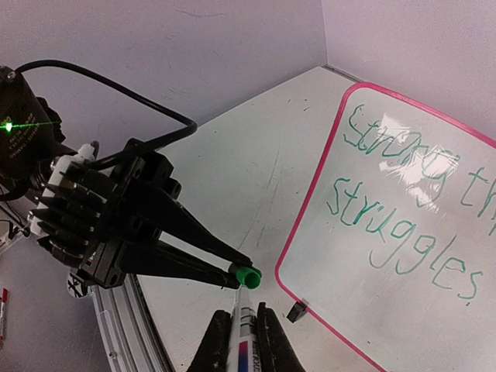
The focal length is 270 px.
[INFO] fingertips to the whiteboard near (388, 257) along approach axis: 11.6 cm
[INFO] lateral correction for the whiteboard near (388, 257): right
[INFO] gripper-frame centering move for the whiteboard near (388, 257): right by 14.4 cm, down by 8.0 cm
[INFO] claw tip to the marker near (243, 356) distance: 3.0 cm
